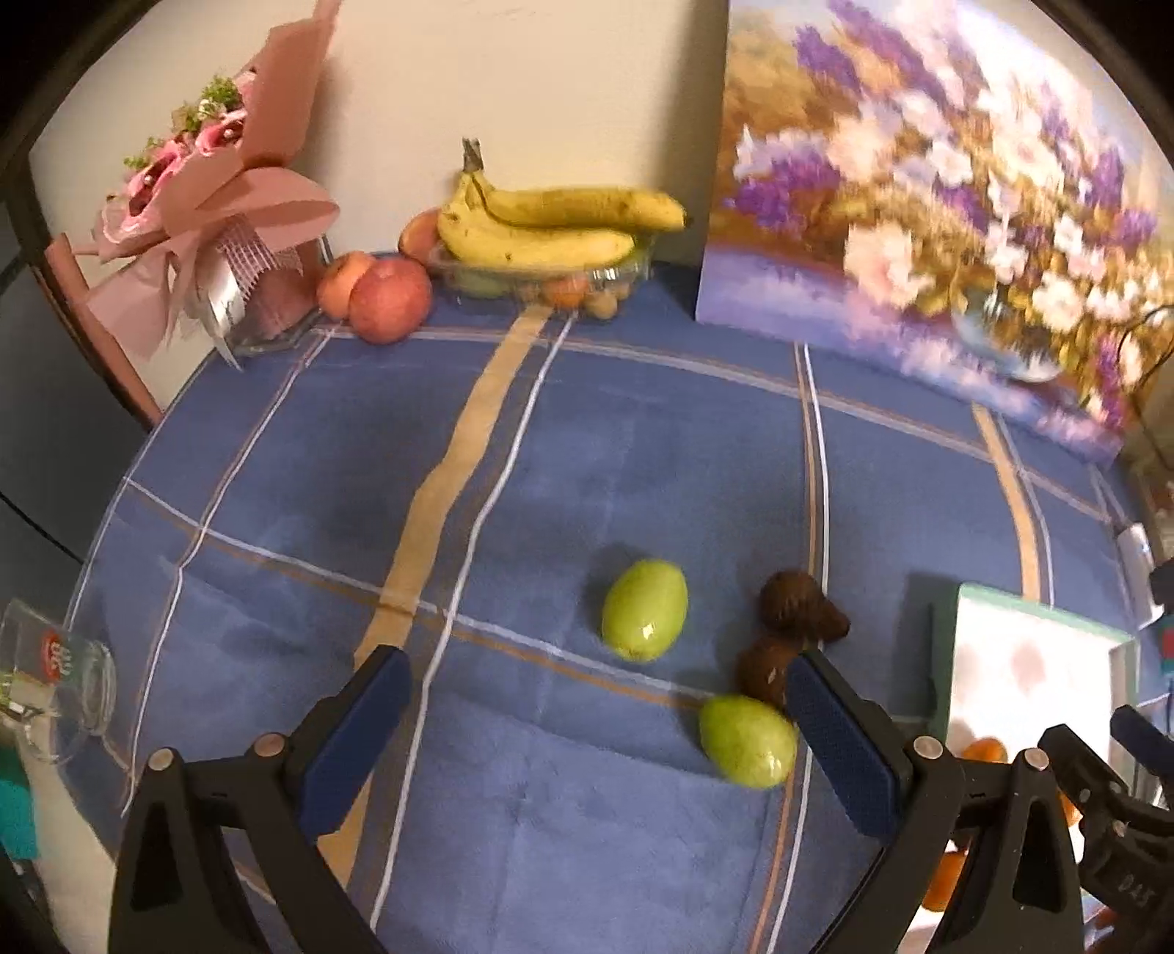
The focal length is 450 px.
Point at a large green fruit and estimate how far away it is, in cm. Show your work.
Position in the image: (646, 604)
Edges: (628, 659), (661, 561)
Apparent span = √((661 − 628)² + (659 − 561)²) = 103 px
Actual span ≈ 4.9 cm
Depth = focal length × actual span / apparent span = 450 × 4.9 / 103 = 21.4 cm
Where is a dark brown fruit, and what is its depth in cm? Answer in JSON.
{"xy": [792, 604], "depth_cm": 20.4}
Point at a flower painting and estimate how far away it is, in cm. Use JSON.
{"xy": [850, 203], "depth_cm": 23.8}
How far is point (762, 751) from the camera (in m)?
0.165
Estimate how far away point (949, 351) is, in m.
0.292
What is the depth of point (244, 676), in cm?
20.2
